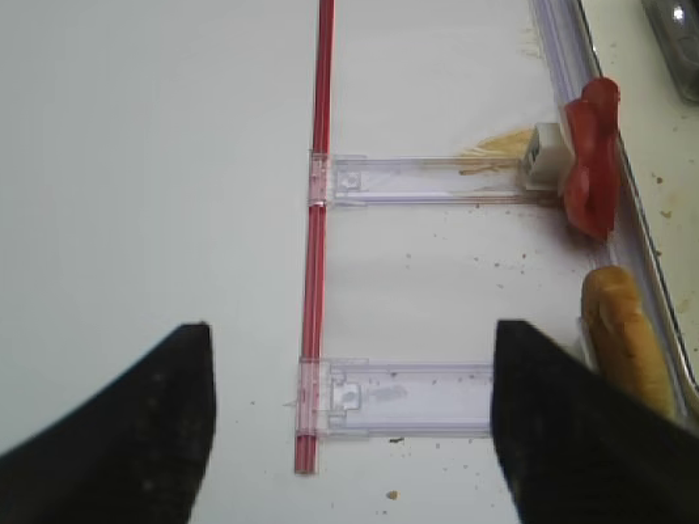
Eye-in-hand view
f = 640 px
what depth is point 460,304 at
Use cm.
It's 34.9 centimeters away.

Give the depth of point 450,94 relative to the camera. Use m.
The camera is 0.421 meters from point 450,94.

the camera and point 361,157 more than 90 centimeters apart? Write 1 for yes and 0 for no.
0

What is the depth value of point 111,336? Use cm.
Depth: 34.0 centimeters.

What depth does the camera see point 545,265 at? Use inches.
14.1 inches or so.

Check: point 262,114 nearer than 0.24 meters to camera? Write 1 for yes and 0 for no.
0

